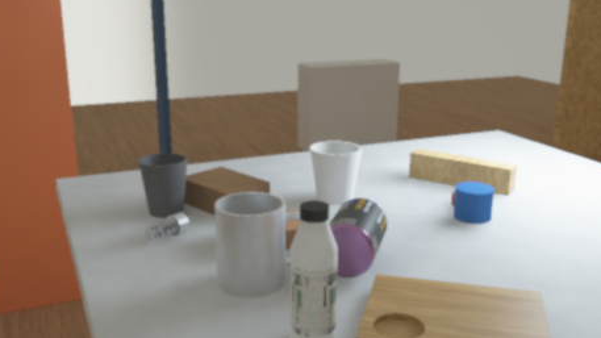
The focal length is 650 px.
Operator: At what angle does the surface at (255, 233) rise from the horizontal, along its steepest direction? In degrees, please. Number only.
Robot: 90
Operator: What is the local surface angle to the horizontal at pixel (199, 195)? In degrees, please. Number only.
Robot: 90
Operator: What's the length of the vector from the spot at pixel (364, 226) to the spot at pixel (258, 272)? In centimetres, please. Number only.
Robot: 14.7
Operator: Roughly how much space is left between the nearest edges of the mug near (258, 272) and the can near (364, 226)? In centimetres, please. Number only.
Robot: 1.1
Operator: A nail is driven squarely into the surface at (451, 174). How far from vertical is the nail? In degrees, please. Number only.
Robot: 90
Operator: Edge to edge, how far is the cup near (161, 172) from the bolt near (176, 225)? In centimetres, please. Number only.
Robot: 5.1
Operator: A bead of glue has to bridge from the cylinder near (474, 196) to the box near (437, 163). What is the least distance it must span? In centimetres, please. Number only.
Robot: 10.5
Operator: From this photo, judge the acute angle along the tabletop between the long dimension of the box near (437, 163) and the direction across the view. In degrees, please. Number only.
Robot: 34
